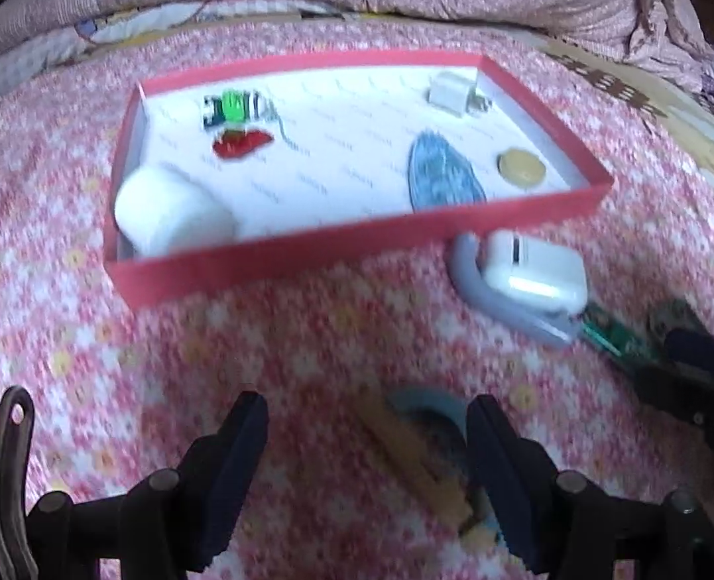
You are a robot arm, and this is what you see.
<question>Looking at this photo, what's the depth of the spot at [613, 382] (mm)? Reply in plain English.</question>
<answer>The z-distance from the camera to the spot at [613, 382] is 170 mm.</answer>
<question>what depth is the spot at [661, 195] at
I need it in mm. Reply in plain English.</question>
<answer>The spot at [661, 195] appears at a camera distance of 241 mm.</answer>
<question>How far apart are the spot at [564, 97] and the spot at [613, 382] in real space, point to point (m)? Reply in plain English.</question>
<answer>distance from the spot at [564, 97] to the spot at [613, 382] is roughly 0.26 m</answer>
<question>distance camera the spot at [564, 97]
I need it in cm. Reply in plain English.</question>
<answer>From the lens, the spot at [564, 97] is about 30 cm away.</answer>
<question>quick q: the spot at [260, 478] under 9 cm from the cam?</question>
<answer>no</answer>
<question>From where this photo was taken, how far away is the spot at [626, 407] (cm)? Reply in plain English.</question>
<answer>The spot at [626, 407] lies at roughly 16 cm from the camera.</answer>
